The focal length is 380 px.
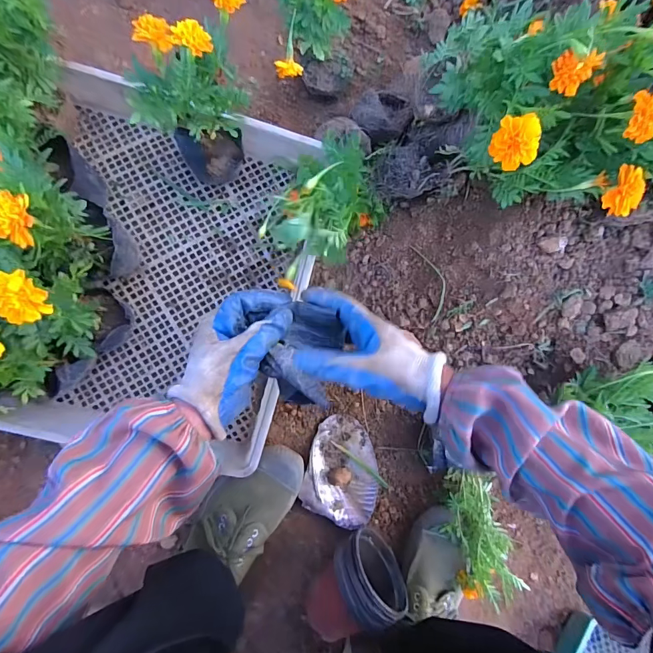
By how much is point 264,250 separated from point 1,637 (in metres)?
0.409

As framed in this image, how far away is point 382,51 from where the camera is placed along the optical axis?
53.7 centimetres

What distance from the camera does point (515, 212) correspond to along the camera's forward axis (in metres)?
0.435

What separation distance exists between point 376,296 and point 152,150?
0.351 m

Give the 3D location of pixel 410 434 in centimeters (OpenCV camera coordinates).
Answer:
(12.2, 15.3, 52.7)

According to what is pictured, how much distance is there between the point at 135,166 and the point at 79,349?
0.256 meters

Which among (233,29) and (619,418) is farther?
(233,29)

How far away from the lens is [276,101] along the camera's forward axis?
0.531 metres

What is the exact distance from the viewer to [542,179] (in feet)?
1.164

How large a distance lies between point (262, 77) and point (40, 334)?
1.393ft

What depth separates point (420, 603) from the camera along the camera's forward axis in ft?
1.512

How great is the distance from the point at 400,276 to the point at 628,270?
0.298 m

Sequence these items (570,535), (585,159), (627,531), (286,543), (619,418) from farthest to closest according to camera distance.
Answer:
(286,543), (619,418), (585,159), (570,535), (627,531)

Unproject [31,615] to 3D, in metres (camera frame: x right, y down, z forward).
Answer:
(-0.183, 0.182, 0.257)

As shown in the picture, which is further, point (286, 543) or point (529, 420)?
point (286, 543)

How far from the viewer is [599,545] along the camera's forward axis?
254mm

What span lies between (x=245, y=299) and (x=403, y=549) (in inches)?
15.80

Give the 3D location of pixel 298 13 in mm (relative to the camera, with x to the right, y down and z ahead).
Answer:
(-28, -332, 404)

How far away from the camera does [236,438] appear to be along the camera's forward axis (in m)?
0.512

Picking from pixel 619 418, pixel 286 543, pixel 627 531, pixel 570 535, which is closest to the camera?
pixel 627 531

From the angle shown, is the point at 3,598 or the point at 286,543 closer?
the point at 3,598

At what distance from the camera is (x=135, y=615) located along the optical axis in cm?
25.1

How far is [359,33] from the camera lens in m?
0.537
